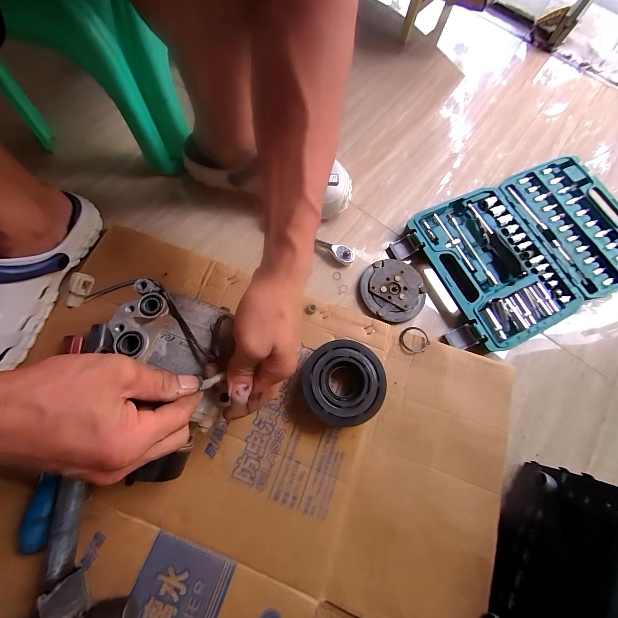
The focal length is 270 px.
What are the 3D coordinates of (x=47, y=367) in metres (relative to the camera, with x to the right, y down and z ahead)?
(-0.158, 0.035, 0.165)

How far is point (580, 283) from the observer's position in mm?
419

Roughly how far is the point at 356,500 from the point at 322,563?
7.1cm

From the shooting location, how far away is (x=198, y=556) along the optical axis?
301 millimetres

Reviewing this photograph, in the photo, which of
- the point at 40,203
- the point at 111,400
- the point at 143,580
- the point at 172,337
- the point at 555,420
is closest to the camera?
the point at 111,400

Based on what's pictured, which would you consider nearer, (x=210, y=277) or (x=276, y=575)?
(x=276, y=575)

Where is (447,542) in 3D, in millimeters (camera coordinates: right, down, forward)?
(156, 262, 307)

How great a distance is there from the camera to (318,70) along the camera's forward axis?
0.634 ft

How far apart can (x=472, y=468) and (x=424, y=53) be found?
827 mm

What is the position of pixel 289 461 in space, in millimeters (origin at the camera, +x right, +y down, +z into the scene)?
(-24, 187, 335)

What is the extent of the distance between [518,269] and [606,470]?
0.29 meters

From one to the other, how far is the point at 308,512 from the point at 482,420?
241 mm

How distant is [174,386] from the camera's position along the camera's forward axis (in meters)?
0.21

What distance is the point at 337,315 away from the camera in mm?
395

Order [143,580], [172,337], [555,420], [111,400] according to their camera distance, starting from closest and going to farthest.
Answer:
1. [111,400]
2. [172,337]
3. [143,580]
4. [555,420]

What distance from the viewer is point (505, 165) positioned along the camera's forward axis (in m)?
0.53

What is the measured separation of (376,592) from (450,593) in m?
0.08

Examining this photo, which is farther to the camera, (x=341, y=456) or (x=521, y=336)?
(x=521, y=336)

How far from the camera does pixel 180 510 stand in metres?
0.31

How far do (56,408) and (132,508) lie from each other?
0.23 meters

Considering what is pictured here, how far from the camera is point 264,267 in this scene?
23.7 cm

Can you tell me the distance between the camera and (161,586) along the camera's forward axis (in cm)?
28.9
